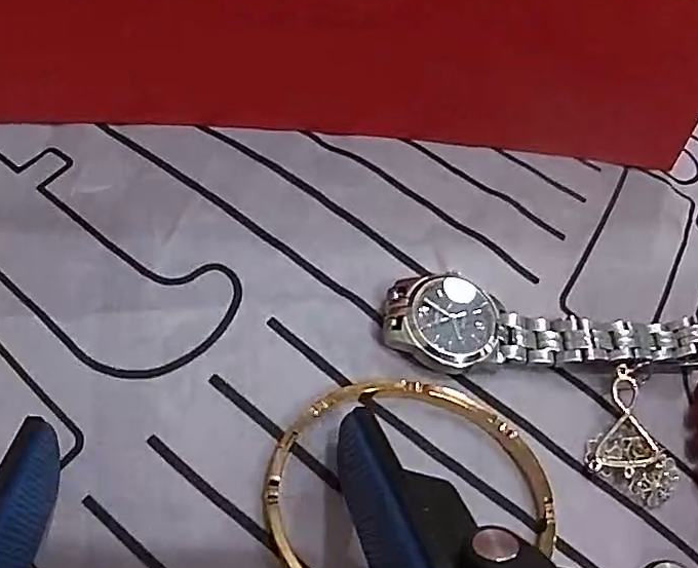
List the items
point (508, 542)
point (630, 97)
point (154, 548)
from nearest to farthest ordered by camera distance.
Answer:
point (508, 542), point (154, 548), point (630, 97)

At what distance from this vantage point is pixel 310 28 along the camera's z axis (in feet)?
0.49

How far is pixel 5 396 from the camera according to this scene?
11.8 cm

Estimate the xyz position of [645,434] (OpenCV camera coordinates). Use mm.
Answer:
(73, 36, 138)

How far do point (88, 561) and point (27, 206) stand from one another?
0.09m

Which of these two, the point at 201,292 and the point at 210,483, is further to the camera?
the point at 201,292

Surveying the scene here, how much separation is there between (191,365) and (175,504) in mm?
31

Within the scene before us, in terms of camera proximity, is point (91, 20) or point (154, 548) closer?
point (154, 548)

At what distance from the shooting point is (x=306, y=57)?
0.16 metres

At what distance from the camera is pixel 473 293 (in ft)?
0.49

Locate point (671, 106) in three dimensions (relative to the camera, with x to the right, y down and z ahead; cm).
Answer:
(10.5, -5.3, 17.6)

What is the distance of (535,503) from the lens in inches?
5.04

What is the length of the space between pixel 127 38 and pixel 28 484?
0.11m

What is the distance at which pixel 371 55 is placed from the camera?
157 mm

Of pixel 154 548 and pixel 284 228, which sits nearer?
pixel 154 548

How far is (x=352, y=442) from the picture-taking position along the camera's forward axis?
4.55 inches

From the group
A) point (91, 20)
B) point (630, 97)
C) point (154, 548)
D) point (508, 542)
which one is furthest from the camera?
point (630, 97)

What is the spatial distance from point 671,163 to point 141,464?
0.19 meters

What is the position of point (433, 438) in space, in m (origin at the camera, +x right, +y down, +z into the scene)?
(0.019, 0.033, 0.133)

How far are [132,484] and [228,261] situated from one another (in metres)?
0.06

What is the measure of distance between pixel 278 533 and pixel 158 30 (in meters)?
0.12

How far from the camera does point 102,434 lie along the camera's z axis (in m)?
0.12

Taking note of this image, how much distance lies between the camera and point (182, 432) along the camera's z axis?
0.12 m
